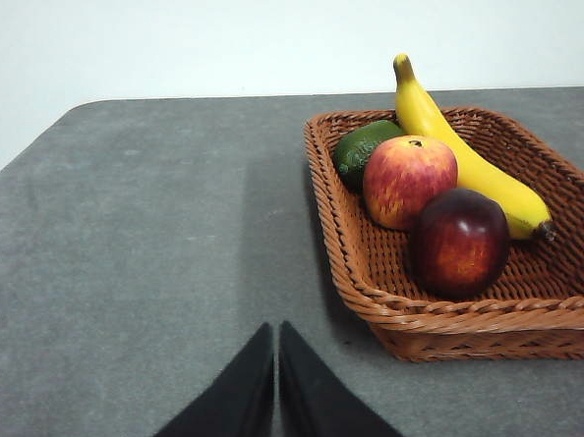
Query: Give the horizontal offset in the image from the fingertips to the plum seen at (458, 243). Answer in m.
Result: 0.105 metres right
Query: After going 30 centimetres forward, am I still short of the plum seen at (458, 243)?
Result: No
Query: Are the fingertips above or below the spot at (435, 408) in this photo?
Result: Above
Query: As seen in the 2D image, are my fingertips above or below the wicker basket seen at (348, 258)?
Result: Below
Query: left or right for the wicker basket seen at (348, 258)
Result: Right
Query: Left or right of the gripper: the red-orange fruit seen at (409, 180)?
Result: Right
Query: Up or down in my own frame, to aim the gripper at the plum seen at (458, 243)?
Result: Down
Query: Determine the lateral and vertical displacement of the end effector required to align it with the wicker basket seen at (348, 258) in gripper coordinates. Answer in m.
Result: 0.038 metres right, 0.030 metres down
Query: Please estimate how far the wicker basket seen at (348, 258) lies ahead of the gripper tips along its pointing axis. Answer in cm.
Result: 11.7 centimetres
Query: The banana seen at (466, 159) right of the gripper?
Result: Yes
